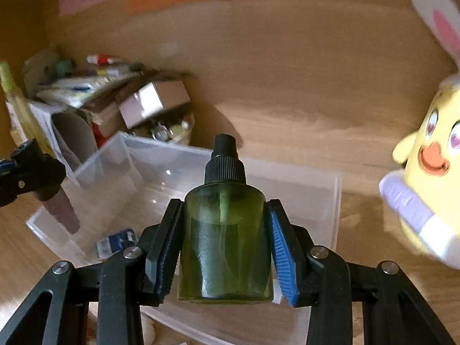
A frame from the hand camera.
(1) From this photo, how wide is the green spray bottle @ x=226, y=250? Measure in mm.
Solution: 35 mm
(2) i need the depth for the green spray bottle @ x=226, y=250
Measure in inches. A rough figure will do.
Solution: 3 in
